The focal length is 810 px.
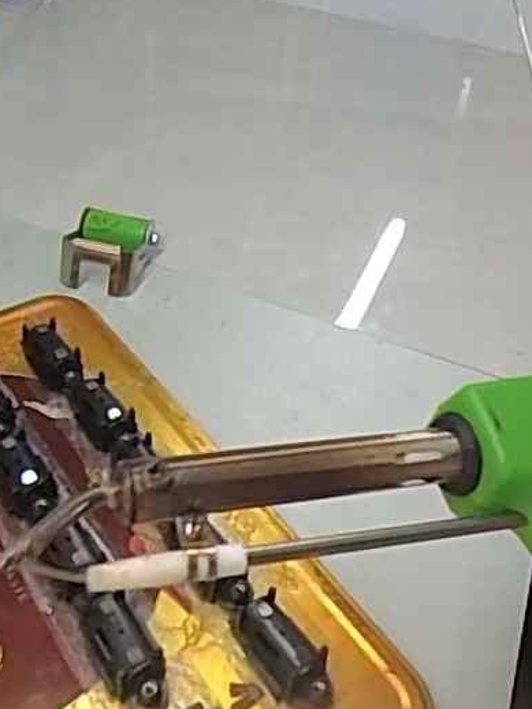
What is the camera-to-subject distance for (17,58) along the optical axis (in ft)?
1.936

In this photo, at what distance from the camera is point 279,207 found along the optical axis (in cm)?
46.8

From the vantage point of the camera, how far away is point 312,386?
36.0 cm

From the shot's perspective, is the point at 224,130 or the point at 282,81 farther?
the point at 282,81

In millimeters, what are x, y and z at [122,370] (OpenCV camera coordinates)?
(-59, 6, 335)

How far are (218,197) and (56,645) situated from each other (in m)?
0.293

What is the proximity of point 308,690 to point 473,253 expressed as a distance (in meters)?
0.276

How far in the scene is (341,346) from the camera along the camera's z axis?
38.0cm

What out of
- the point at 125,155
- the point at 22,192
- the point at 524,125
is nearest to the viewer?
the point at 22,192

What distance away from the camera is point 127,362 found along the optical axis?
33.9 centimetres

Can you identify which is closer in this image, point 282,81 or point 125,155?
point 125,155

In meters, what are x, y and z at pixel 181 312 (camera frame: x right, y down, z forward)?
(-0.041, -0.020, 0.387)

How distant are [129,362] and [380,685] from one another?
0.520 feet

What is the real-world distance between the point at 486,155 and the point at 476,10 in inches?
31.03

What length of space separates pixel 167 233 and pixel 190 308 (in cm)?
6.2

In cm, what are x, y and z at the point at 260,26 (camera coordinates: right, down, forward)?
(-0.4, -27.6, 66.8)

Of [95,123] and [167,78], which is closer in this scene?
[95,123]

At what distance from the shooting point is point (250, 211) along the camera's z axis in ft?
1.524

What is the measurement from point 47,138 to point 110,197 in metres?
0.086

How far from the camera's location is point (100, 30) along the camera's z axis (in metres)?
0.648

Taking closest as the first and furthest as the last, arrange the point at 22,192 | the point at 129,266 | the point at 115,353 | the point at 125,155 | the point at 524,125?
1. the point at 115,353
2. the point at 129,266
3. the point at 22,192
4. the point at 125,155
5. the point at 524,125

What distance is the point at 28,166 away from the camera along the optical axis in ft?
1.558

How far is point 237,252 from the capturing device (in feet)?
1.403
